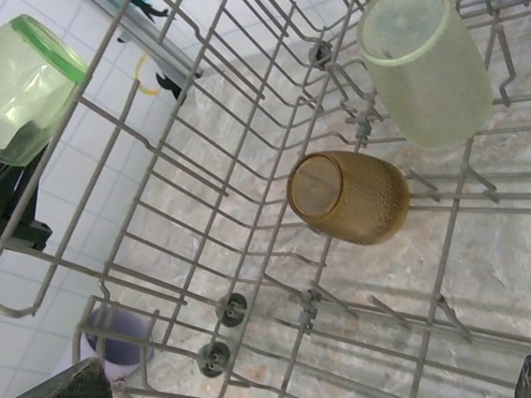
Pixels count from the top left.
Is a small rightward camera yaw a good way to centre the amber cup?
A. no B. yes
B
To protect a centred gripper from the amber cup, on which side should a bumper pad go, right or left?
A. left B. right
B
